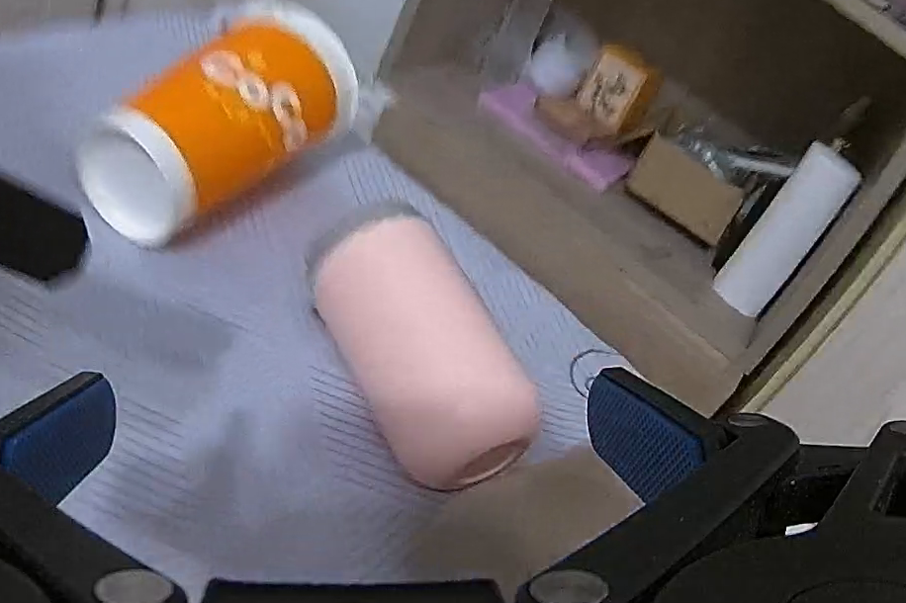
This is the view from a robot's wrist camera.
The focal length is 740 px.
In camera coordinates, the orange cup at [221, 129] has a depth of 32.8 cm.
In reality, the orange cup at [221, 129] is 7.4 cm wide.
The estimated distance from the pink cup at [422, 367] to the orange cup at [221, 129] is 14.0 cm.
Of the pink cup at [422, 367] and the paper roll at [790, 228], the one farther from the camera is the paper roll.
